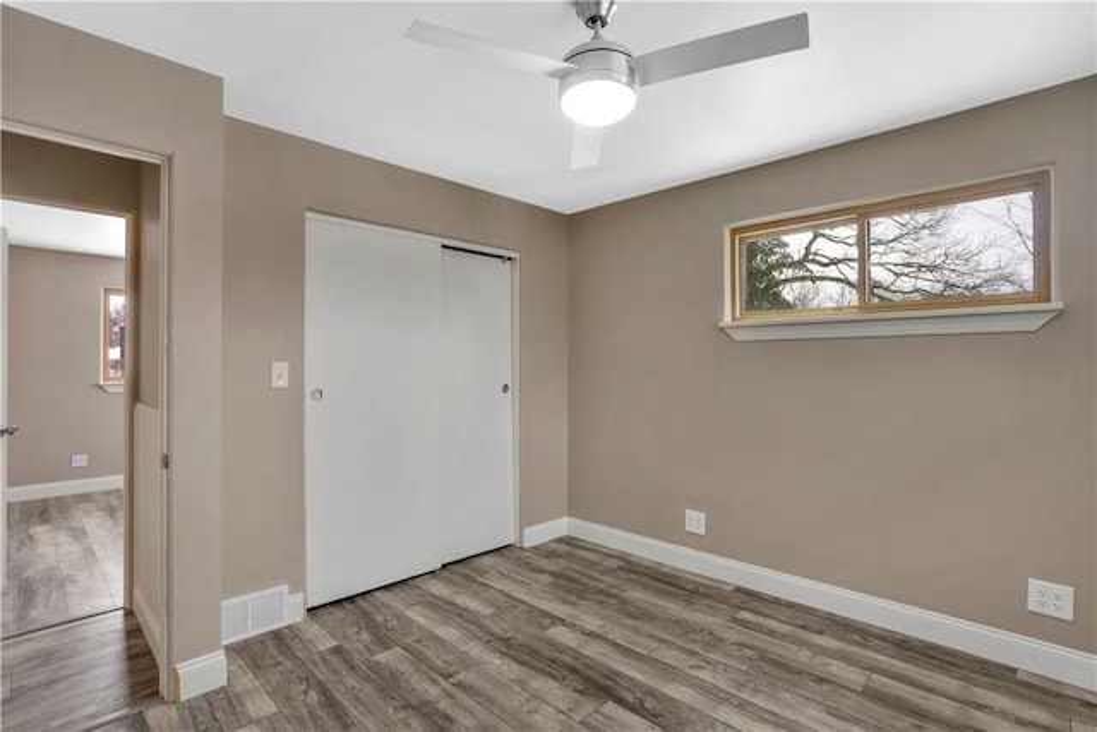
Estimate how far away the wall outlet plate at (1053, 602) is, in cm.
211.7
